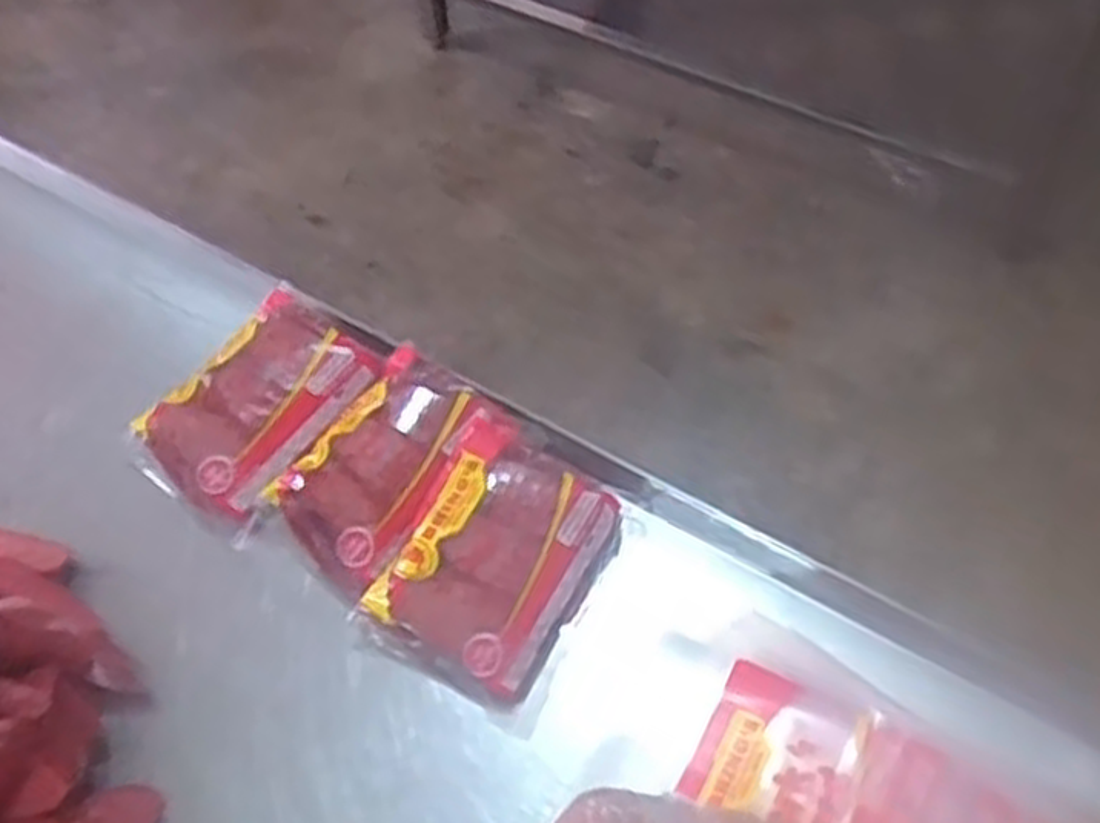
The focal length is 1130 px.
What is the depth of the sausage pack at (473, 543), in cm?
62.7
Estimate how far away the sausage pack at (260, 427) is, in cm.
69.0
